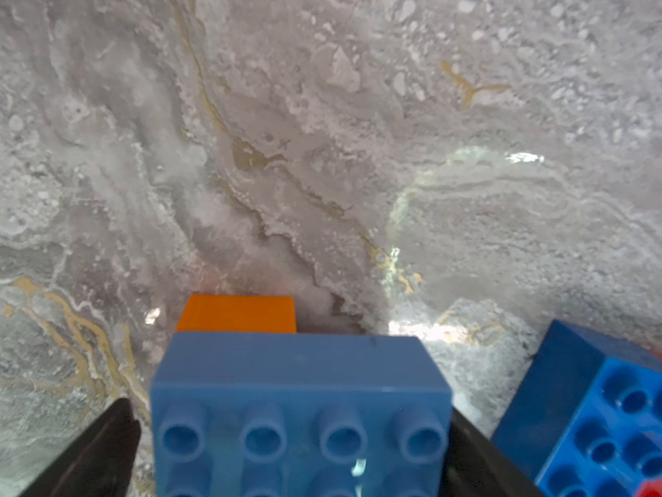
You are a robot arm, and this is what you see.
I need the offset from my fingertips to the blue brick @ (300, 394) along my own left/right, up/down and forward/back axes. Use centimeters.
Right by 0.4 cm; up by 2.2 cm; back by 1.2 cm.
